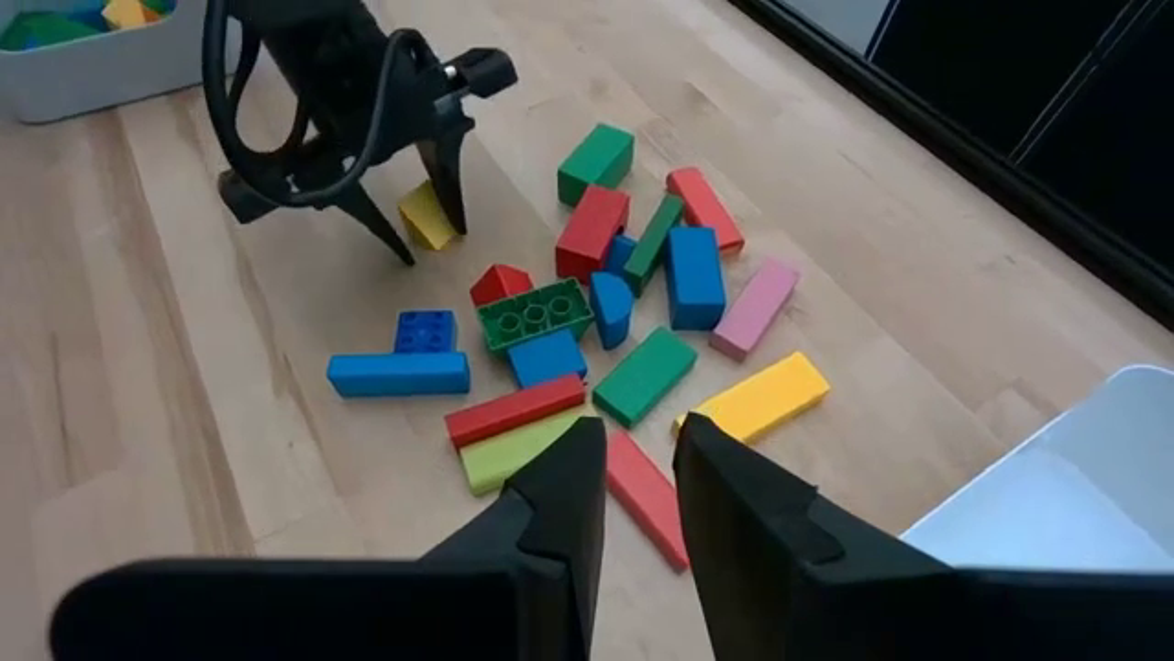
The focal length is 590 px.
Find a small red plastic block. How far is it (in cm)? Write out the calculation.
Pixel: (474, 423)
Edge pixels: (450, 433), (583, 384)
Size in the image = √((583 − 450)² + (433 − 384)²) = 142 px
Physical size ≈ 7.5 cm
Distance = focal length × physical size / size in the image = 590 × 7.5 / 142 = 31.2 cm
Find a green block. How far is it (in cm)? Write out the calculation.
Pixel: (646, 375)
Edge pixels: (625, 358), (663, 395)
Size in the image = √((663 − 625)² + (395 − 358)²) = 53 px
Physical size ≈ 3.1 cm
Distance = focal length × physical size / size in the image = 590 × 3.1 / 53 = 34.5 cm
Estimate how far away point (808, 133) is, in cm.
48.1
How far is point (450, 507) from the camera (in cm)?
31.2
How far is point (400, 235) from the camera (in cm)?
41.3
